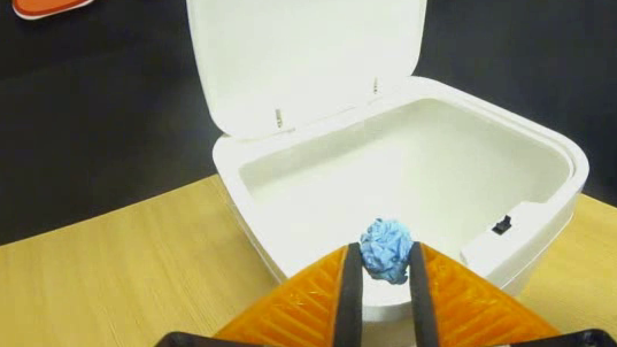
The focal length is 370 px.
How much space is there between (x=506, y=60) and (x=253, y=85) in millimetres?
754

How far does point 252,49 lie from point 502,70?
768 millimetres

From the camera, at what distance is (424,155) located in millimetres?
366

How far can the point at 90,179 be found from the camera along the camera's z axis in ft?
1.761

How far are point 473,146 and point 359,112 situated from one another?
109 millimetres

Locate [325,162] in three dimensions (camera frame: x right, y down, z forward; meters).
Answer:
(0.015, -0.011, 0.331)

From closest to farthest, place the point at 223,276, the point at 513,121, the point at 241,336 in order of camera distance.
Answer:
the point at 241,336 → the point at 513,121 → the point at 223,276

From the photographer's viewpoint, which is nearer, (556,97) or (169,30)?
(169,30)

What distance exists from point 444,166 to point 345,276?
0.256 meters

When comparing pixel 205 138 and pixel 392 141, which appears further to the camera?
pixel 205 138

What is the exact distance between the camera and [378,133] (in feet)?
1.113

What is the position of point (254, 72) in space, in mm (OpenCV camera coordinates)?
(-42, -82, 261)

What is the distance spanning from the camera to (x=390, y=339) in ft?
0.542

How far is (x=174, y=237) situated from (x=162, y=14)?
15.21 inches

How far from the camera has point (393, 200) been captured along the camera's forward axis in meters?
0.396

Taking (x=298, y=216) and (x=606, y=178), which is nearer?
(x=298, y=216)

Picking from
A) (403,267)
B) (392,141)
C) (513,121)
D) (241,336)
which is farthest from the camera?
(392,141)

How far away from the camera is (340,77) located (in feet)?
0.999

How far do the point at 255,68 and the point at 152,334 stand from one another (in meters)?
0.426

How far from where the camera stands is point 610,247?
0.397m

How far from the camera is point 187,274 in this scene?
521mm

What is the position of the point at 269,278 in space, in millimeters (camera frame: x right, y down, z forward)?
(-61, 173, 513)

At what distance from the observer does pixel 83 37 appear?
0.394 metres
